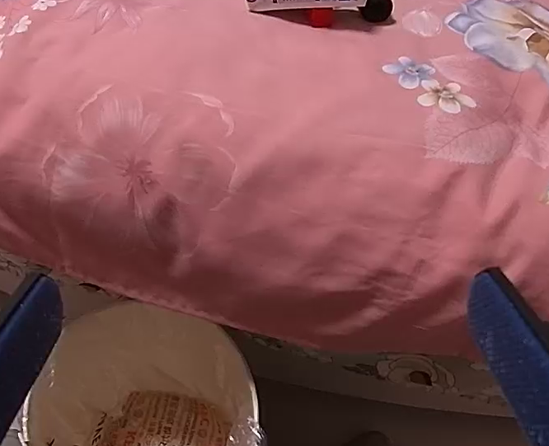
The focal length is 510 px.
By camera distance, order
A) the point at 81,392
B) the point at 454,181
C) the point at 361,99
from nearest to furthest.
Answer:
the point at 454,181, the point at 361,99, the point at 81,392

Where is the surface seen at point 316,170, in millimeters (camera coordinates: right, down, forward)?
(30, -37, 353)

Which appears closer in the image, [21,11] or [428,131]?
[428,131]

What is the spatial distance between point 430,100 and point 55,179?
307 mm

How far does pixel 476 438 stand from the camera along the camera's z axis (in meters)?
0.740

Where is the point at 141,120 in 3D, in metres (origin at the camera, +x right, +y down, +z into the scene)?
(-0.100, -0.075, 0.366)

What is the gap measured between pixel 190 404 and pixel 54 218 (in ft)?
1.486

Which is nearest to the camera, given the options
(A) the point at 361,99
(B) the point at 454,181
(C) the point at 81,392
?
(B) the point at 454,181

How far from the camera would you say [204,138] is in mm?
360

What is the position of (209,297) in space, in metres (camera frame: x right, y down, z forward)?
(-0.052, 0.061, 0.409)

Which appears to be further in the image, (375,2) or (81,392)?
(81,392)

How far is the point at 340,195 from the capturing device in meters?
0.350

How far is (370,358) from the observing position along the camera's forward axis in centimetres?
49.9

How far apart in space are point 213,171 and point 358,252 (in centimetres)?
11.7

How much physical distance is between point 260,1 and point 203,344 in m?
0.381

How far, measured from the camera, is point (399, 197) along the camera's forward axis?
13.64 inches

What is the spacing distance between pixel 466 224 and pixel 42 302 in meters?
0.301

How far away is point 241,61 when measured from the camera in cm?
40.6

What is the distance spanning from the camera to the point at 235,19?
17.86 inches

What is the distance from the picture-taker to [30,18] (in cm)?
42.4

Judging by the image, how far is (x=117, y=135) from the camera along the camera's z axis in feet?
1.198

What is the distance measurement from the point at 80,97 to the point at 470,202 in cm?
30.8
